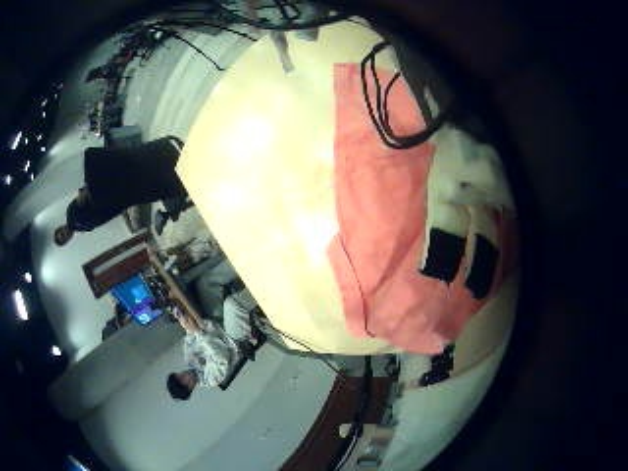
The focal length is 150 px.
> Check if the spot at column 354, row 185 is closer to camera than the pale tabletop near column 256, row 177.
yes
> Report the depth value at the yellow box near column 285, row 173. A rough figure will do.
I don't see a yellow box.
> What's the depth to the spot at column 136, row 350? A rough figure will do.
That's 70 inches.
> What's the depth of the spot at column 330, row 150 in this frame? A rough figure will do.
Close to 7 inches.
